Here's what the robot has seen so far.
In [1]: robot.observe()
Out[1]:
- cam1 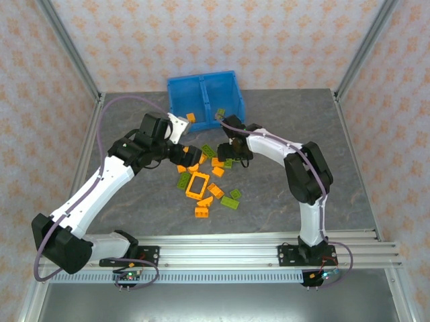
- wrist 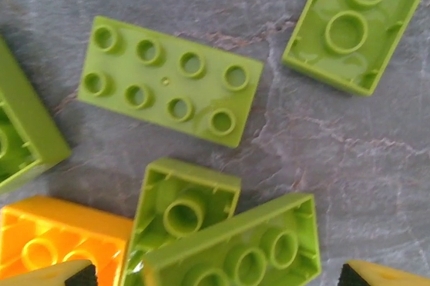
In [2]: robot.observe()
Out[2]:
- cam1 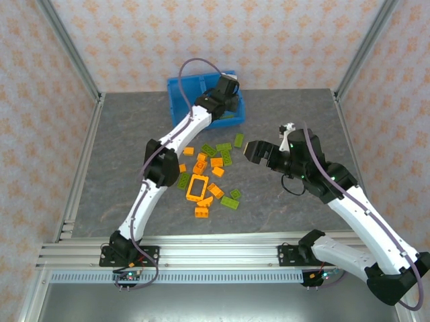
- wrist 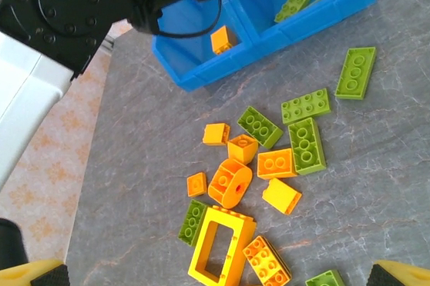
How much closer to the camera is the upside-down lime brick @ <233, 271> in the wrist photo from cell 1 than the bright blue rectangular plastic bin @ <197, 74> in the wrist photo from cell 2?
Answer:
0.392 metres.
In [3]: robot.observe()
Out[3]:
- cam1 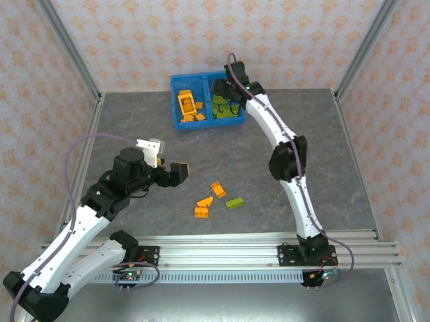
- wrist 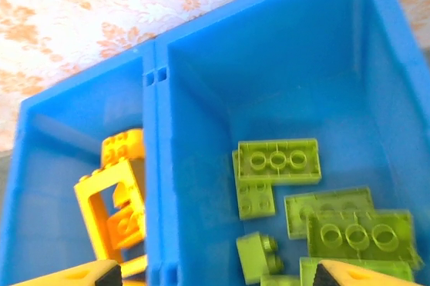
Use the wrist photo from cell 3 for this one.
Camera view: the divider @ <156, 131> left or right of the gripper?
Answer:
Left.
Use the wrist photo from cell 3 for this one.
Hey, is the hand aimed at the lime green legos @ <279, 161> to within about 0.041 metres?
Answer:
No.
